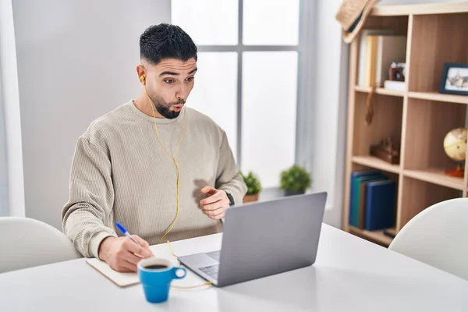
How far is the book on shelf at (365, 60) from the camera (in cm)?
321.7
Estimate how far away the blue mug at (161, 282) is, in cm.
127.3
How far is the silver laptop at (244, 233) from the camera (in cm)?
141.3
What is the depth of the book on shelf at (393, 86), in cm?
305.5
